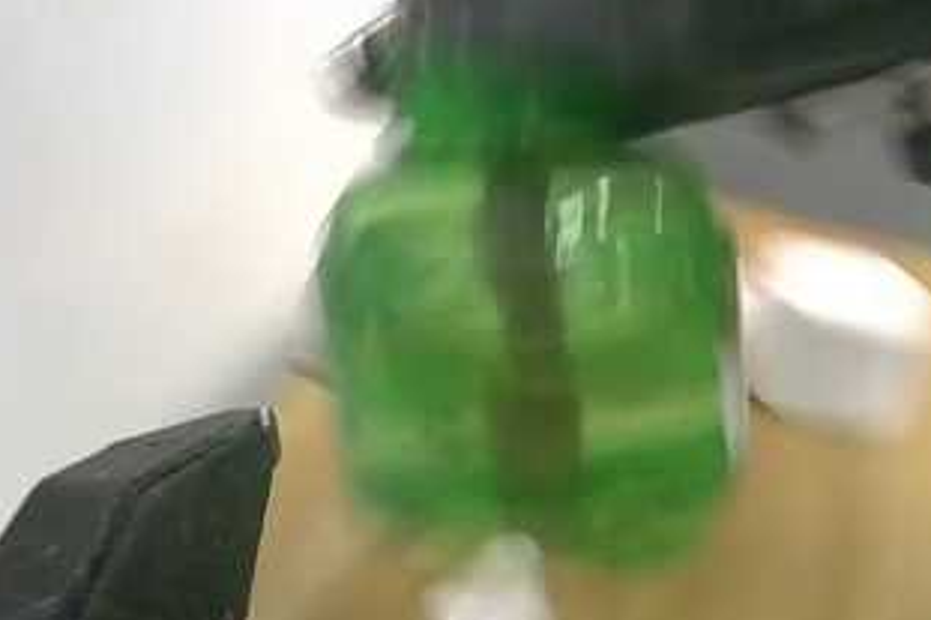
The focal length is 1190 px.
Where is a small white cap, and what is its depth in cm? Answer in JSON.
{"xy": [842, 324], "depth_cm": 39.7}
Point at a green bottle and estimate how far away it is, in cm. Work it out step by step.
Location: (528, 286)
Opposite edges: (497, 531), (583, 81)
Size in pixels = sqrt((583 - 497)**2 + (531 - 81)**2) = 458 px
True size ~ 4.6 cm
Distance from the camera = focal length * true size / size in pixels = 1190 * 4.6 / 458 = 12.0 cm
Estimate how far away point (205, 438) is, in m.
0.09
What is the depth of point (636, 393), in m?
0.12
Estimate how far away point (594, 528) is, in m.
0.12
